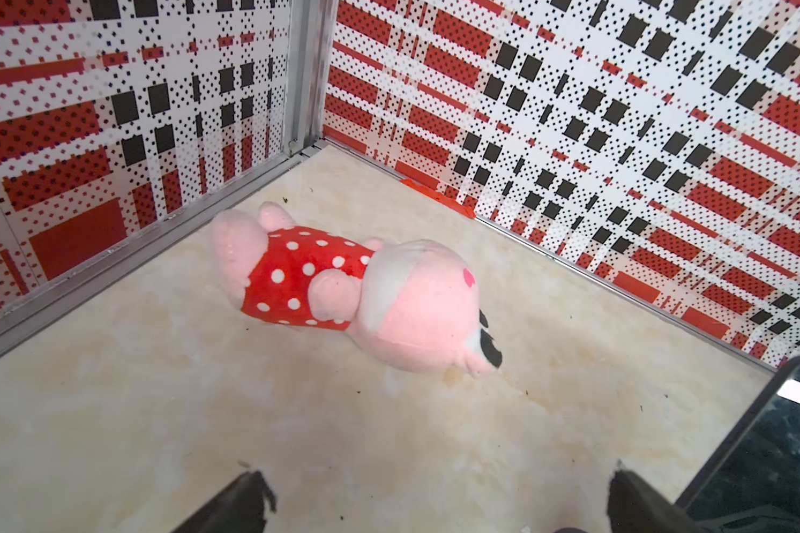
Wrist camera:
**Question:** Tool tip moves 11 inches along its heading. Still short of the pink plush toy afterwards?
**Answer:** nope

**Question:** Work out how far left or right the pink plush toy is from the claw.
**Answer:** About 1.0 inches to the left, I think.

